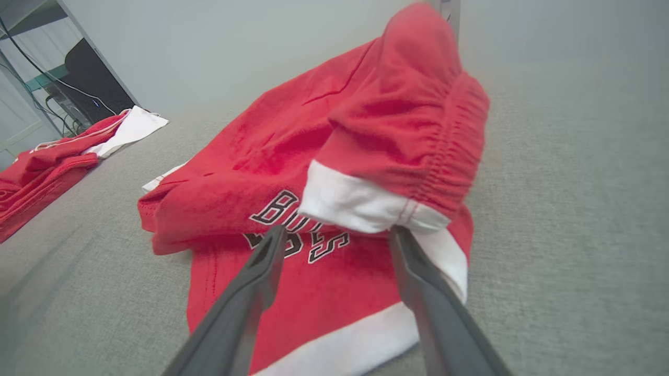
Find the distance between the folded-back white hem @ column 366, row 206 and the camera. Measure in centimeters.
Around 8.9cm.
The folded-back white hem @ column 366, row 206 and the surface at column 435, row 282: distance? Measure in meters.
It comes to 0.032m.
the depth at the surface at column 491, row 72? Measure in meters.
Approximately 0.264m.
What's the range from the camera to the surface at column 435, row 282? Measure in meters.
It's 0.075m away.
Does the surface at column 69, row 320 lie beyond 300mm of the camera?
no
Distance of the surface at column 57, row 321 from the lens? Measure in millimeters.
Around 176mm.
